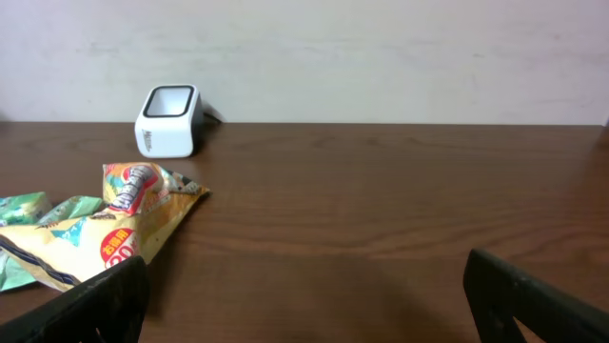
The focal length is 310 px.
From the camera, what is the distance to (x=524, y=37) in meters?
0.53

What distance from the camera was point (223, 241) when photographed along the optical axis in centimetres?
33.8

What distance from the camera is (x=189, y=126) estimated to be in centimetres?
47.6

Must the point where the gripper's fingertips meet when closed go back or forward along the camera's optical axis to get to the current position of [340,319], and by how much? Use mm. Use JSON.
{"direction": "forward", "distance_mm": 163}

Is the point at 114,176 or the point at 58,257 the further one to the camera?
the point at 114,176

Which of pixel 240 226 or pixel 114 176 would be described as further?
pixel 240 226

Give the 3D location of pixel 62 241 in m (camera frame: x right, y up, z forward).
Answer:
(-0.179, -0.053, 0.229)

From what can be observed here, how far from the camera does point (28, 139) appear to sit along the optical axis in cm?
57.1

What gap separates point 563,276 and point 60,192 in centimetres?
60.1

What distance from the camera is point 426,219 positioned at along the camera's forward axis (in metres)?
0.36

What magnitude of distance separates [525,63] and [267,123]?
1.586 feet

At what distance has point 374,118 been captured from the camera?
0.61m

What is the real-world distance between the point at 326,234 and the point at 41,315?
0.30 meters

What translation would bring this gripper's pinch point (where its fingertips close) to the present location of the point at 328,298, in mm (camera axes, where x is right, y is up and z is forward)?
(24, -80, 180)

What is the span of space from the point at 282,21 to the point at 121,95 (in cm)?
35.0

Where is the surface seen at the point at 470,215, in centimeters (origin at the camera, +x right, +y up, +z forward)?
(20.1, -5.4, 36.6)

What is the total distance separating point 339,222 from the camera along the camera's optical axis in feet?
1.18

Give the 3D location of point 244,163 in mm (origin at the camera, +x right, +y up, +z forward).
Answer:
(-90, 11, 483)

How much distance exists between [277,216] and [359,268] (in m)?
0.12

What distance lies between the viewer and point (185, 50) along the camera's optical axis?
1.828 ft

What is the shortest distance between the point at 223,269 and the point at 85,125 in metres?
0.52

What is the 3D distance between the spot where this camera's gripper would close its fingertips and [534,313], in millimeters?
58

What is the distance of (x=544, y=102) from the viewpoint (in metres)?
0.58

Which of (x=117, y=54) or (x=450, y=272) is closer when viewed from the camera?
(x=450, y=272)

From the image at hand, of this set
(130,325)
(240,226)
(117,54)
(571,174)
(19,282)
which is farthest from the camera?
(117,54)

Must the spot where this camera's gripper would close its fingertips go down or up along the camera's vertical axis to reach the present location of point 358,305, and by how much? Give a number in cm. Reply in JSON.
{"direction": "down", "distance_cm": 8.3}

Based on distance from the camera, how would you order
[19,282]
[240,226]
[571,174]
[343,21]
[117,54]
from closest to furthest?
[19,282] < [240,226] < [571,174] < [343,21] < [117,54]
